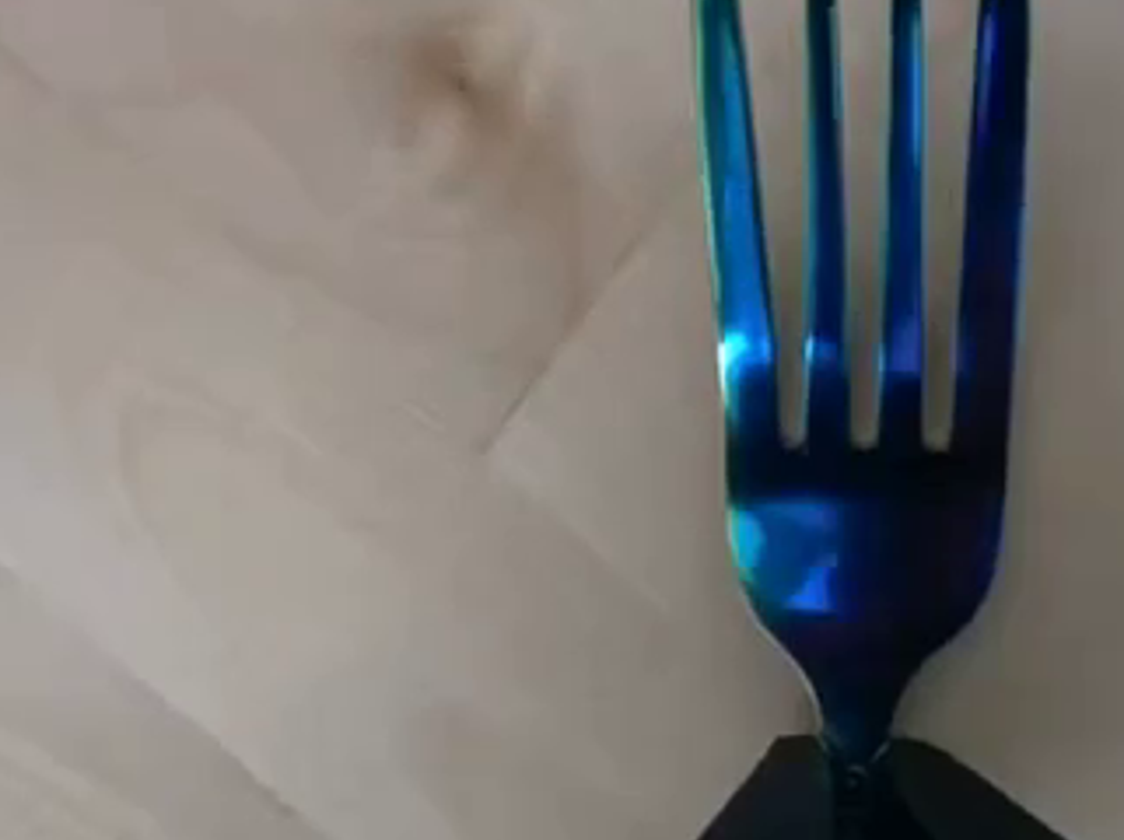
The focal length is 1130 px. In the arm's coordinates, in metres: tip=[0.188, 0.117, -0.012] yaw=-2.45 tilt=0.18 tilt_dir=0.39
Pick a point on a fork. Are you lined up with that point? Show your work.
Fork: pixel (870, 516)
Where the gripper would land: (837, 775)
Offset right in the image: about 0.002 m
Offset up in the image: about 0.028 m
Image right, in the arm's axes = (cos(yaw), sin(yaw)) = (cos(-2.45), sin(-2.45)) = (-0.770, -0.638)
Image up, in the arm's axes = (-sin(yaw), cos(yaw)) = (0.638, -0.770)
Move = offset right * image right + offset up * image up = 0.002 * (-0.770, -0.638) + 0.028 * (0.638, -0.770) = (0.016, -0.023) m
New position = tip + move = (0.188, 0.117) + (0.016, -0.023) = (0.204, 0.094) m
Distance to move = sqrt(0.016^2 + (-0.023)^2) = 0.028 m
Lined up (within 0.02 m)? 0.028 >= 0.02, so no
